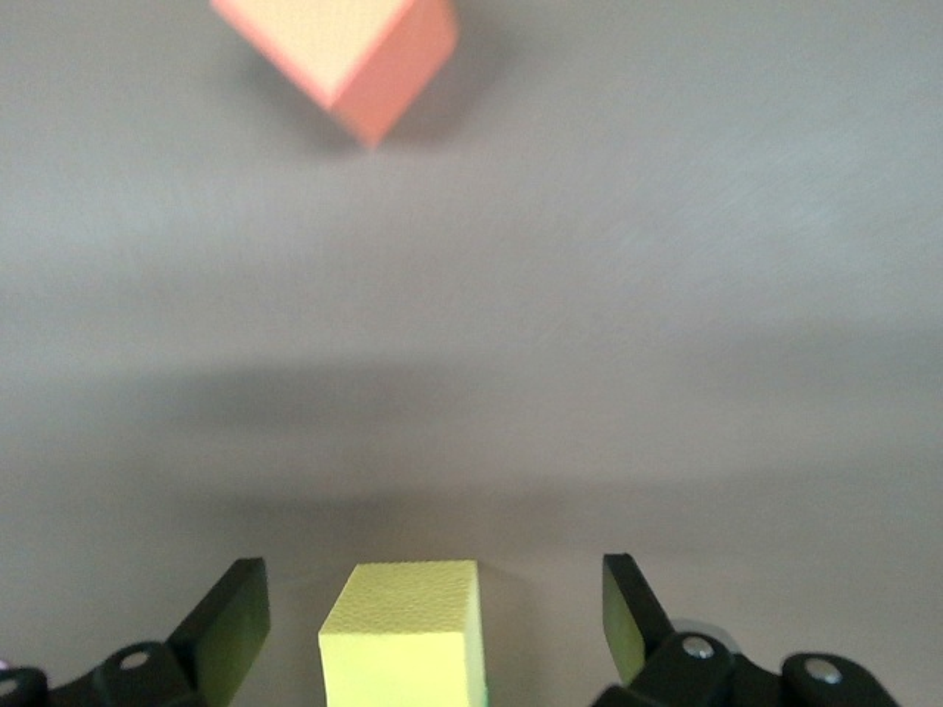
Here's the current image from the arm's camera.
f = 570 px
Relative to my fingers, the yellow block is on my left.
To center the orange cube on the tool axis, the gripper moves 3.0 cm left and 15.7 cm up.
Along the tool axis, the orange cube sits beyond the tool tip by 5.1 cm.
